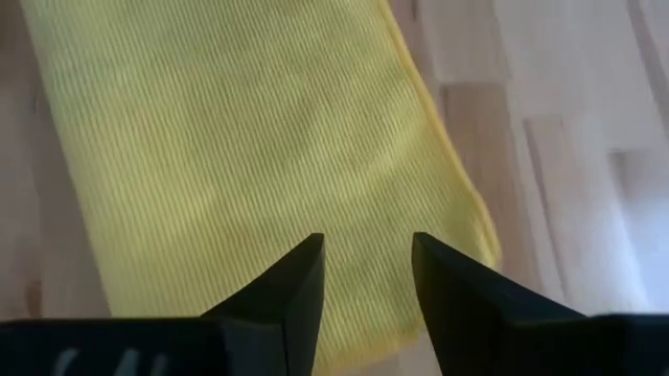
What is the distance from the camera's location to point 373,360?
14.2cm

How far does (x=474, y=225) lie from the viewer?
160 mm

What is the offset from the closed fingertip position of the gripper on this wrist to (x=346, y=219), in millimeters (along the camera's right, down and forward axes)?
(-6, -5, 41)

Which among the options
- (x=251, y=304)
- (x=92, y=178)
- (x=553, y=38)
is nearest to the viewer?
(x=251, y=304)

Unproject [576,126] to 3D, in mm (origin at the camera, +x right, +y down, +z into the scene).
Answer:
(128, -33, 179)

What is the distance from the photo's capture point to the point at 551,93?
0.180 metres

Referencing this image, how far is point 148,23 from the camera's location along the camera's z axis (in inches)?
5.91

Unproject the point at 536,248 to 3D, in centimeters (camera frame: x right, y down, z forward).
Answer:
(9.7, 2.9, 16.4)

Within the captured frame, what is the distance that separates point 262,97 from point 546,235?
0.152m

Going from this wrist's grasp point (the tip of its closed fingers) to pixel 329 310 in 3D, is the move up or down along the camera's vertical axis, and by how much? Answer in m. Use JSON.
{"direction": "down", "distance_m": 0.033}

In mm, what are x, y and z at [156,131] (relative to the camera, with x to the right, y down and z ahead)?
(-77, -25, 143)

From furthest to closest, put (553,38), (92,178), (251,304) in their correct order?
1. (553,38)
2. (92,178)
3. (251,304)

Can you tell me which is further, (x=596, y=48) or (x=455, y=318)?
(x=596, y=48)

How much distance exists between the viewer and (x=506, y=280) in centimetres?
7.2

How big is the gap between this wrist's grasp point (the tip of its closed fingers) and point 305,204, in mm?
48

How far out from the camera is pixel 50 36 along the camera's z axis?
0.142 metres

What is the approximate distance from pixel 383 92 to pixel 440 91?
1.19 inches

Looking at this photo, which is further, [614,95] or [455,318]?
[614,95]

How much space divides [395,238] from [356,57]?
0.290 feet

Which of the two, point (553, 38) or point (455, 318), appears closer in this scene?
point (455, 318)

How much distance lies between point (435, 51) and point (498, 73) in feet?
0.117

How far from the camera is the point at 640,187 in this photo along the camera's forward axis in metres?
0.180

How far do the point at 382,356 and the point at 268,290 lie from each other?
0.097 metres

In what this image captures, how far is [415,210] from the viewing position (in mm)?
156

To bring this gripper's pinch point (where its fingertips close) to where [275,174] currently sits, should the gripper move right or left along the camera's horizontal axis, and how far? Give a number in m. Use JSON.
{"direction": "left", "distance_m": 0.037}

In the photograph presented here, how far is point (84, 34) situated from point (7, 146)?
0.055 meters

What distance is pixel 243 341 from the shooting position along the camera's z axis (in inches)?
1.55
